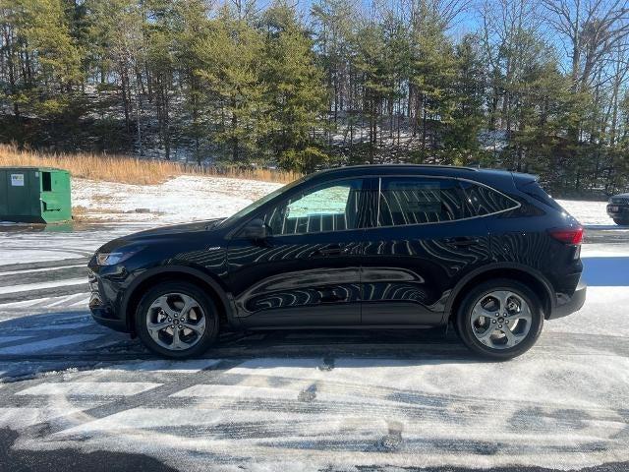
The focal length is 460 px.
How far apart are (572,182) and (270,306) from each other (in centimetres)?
3351

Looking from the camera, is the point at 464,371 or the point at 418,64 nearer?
the point at 464,371

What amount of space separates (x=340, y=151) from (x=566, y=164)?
16.8 metres

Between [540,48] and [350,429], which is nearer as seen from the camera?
[350,429]

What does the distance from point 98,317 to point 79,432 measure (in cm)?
133

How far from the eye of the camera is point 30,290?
6410 mm

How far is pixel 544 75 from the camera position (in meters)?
32.4

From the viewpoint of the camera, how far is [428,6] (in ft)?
135

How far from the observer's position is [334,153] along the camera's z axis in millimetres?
37625

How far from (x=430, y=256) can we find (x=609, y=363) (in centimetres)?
182

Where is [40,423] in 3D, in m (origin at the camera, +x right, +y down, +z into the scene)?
(-1.83, 1.25, 3.08)

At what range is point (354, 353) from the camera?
4.19 m

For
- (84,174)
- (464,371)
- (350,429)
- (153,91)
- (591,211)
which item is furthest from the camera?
(153,91)

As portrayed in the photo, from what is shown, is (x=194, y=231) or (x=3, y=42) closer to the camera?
(x=194, y=231)

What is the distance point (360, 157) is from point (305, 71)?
8.04 metres

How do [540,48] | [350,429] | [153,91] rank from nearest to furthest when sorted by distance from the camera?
1. [350,429]
2. [540,48]
3. [153,91]

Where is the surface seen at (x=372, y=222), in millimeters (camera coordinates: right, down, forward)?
(505, -115, 3971)

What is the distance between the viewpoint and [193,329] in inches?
159

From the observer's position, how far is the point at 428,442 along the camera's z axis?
2846mm

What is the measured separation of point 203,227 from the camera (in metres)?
4.35

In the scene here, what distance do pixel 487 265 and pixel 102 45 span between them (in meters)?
45.2

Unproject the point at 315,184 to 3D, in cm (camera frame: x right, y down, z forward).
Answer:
(1, -46, 409)

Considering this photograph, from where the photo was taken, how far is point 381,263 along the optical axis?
389 centimetres
